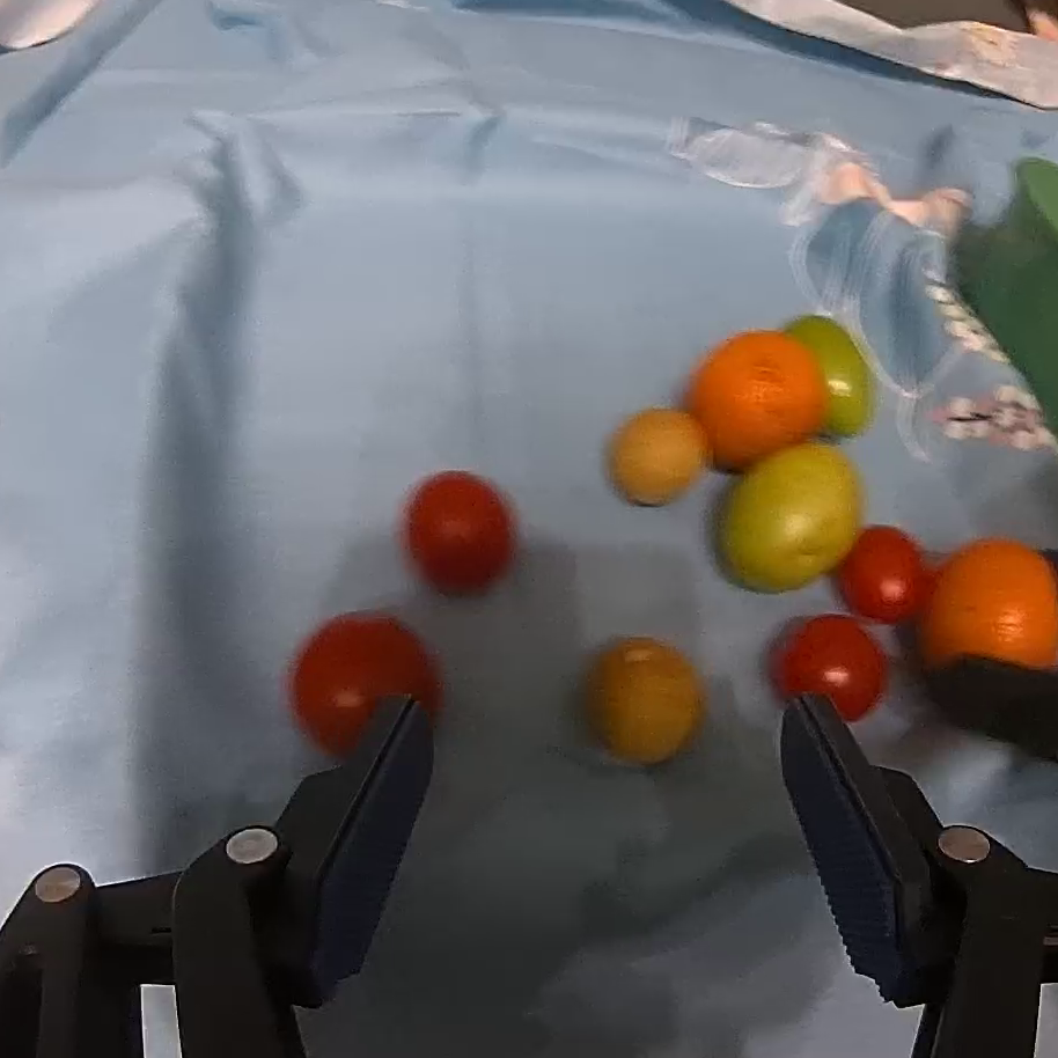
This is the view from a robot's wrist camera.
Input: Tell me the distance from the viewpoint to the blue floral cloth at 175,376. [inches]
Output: Roughly 6.0 inches from the viewpoint.
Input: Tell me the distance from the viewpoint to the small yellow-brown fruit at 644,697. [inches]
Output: Roughly 5.7 inches from the viewpoint.
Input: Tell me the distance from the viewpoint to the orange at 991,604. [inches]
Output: Roughly 6.4 inches from the viewpoint.
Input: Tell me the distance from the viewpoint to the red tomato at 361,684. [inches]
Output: Roughly 5.0 inches from the viewpoint.
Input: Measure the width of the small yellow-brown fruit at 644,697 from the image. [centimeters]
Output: 2.6 centimeters
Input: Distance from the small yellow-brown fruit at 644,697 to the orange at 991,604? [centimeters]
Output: My estimate is 9.2 centimeters.
